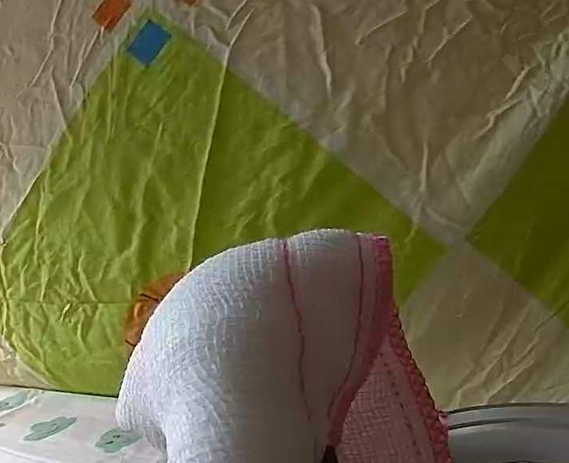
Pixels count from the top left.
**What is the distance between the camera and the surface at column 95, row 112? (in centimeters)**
about 46.4 cm

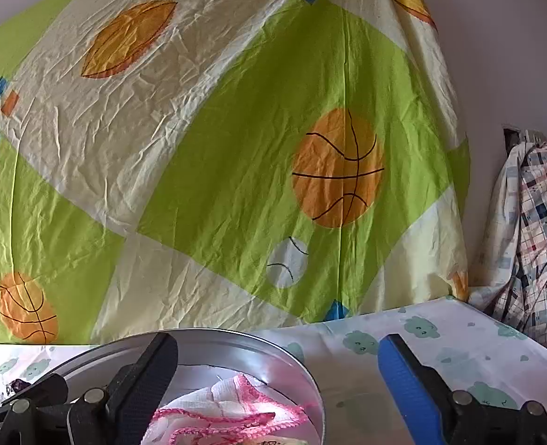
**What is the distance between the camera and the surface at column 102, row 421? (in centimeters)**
about 5.4 cm

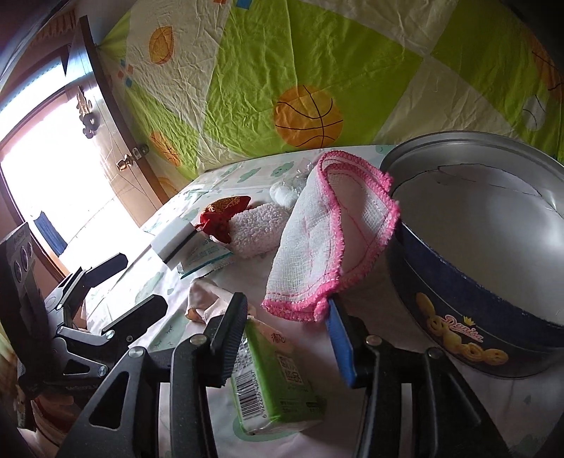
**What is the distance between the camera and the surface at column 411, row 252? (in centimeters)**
about 10.6 cm

